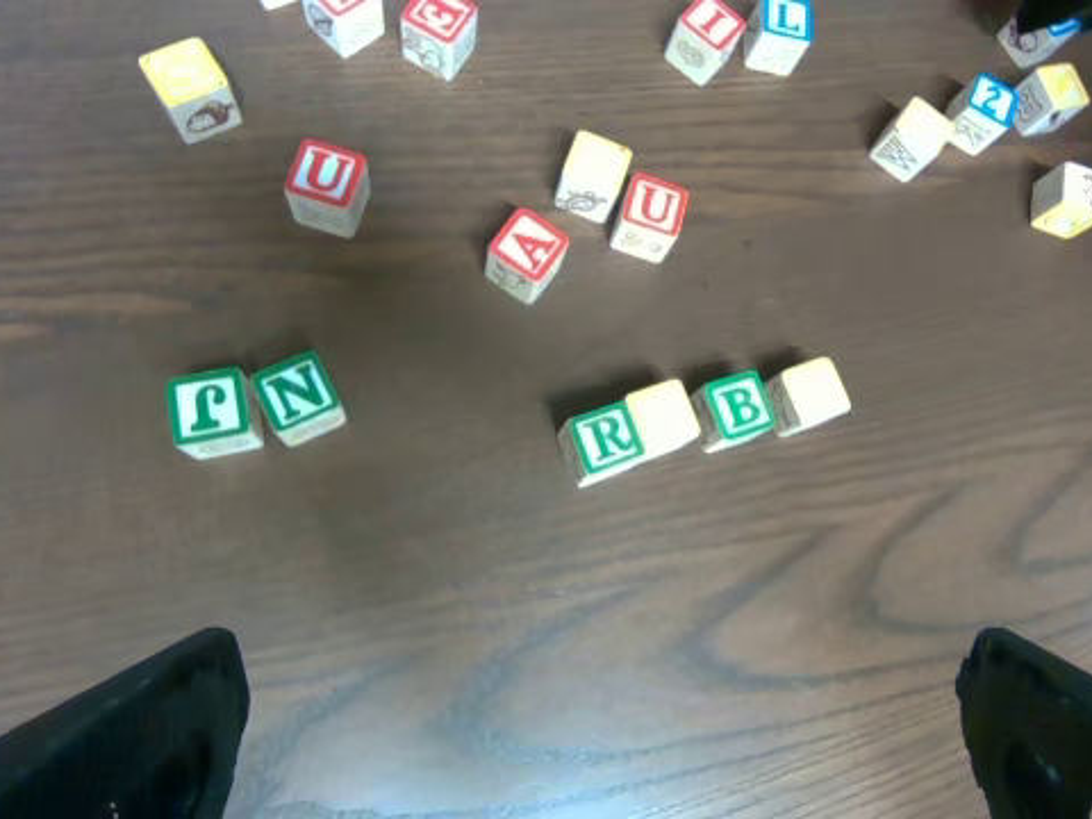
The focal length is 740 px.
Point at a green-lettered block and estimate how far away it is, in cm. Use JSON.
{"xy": [296, 394], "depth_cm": 31.6}
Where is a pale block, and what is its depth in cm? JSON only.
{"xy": [326, 189], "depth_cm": 34.1}
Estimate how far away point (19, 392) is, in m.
0.321
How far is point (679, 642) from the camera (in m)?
0.354
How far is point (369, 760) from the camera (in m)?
0.314
